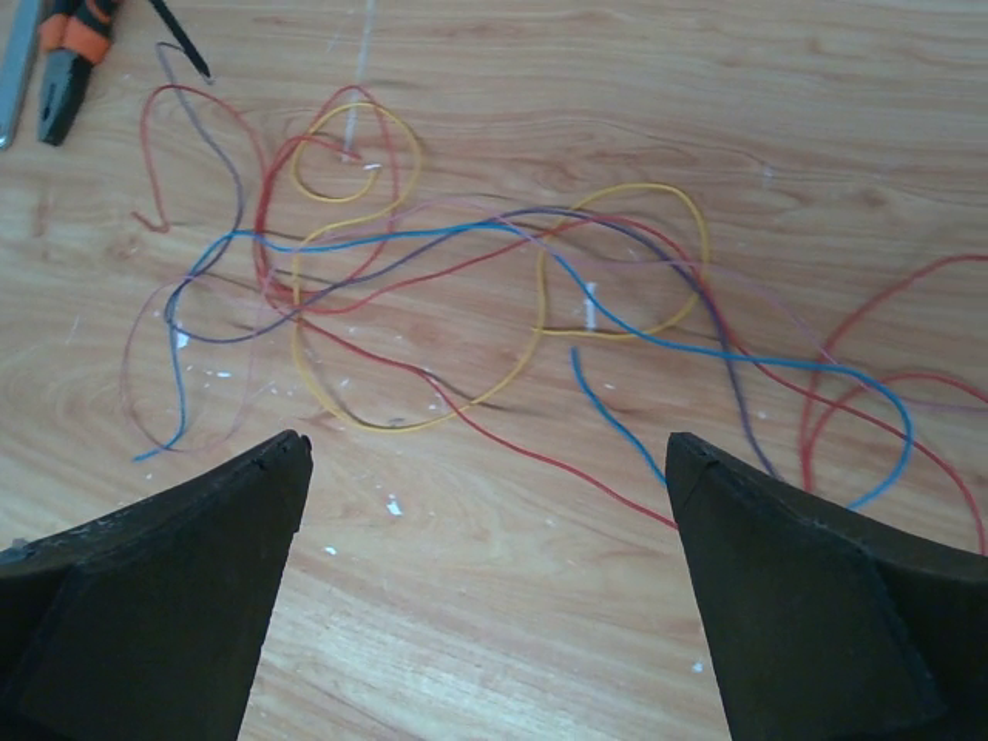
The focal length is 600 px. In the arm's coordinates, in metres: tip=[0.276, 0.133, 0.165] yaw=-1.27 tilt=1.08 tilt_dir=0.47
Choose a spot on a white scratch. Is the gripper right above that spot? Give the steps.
White scratch: pixel (592, 286)
Where the gripper would land: (568, 462)
Offset right in the image ≈ 0.013 m
Offset up in the image ≈ 0.087 m
Image right, in the arm's axes = (cos(yaw), sin(yaw)) = (cos(-1.27), sin(-1.27)) = (0.296, -0.955)
Image up, in the arm's axes = (-sin(yaw), cos(yaw)) = (0.955, 0.296)
Move = offset right × image right + offset up × image up = 0.013 × (0.296, -0.955) + 0.087 × (0.955, 0.296) = (0.087, 0.013) m
Target = tip + move = (0.276, 0.133) + (0.087, 0.013) = (0.363, 0.146) m
Distance to move = √(0.087² + 0.013²) = 0.088 m
Lined up (within 0.02 m)? 0.088 ≥ 0.02, so no
